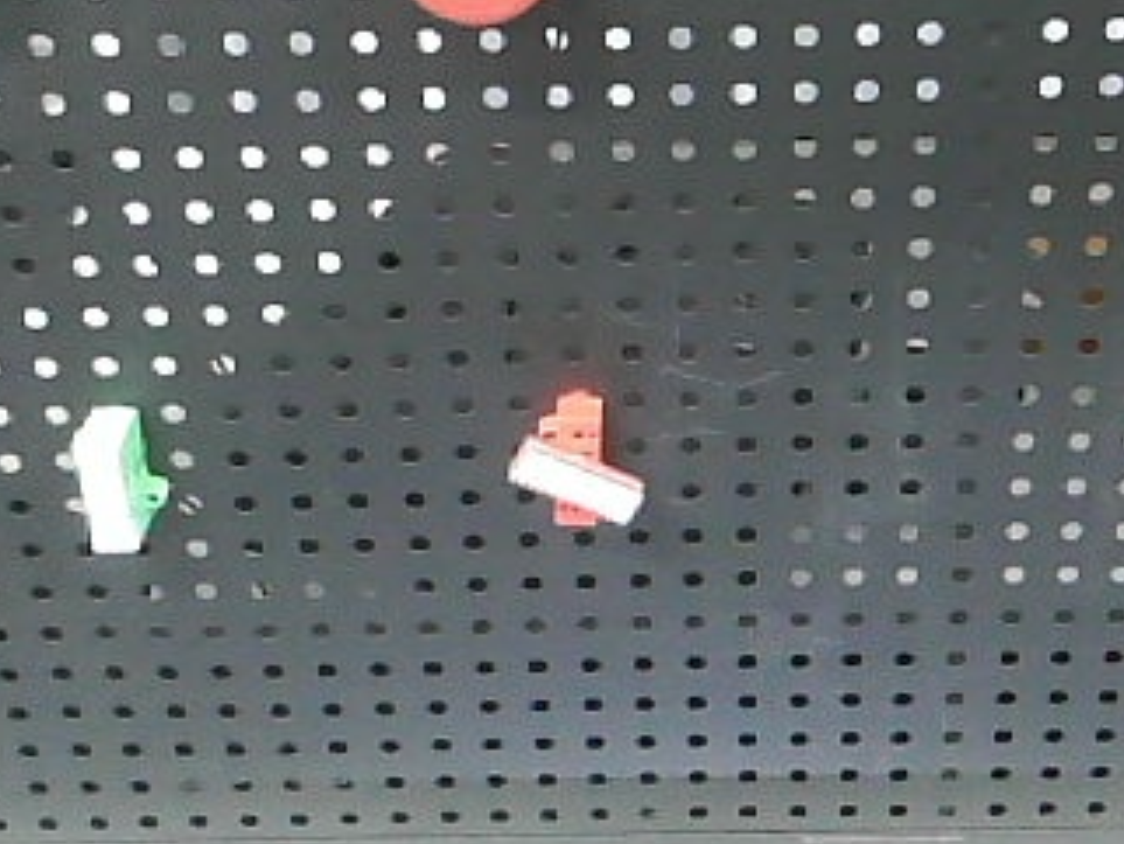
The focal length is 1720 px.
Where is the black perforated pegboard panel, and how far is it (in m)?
(418, 113), 0.439 m
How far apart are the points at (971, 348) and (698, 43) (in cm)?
11.7
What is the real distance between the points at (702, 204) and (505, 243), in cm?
5.3
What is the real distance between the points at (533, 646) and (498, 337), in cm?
11.0
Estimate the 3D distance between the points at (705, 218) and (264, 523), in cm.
16.1
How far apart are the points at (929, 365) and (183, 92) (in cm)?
21.1
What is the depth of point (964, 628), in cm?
51.9
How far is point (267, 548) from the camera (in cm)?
49.9
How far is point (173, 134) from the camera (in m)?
0.439
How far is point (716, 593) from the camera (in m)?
0.512
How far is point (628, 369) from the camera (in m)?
0.477
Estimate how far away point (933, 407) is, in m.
0.484
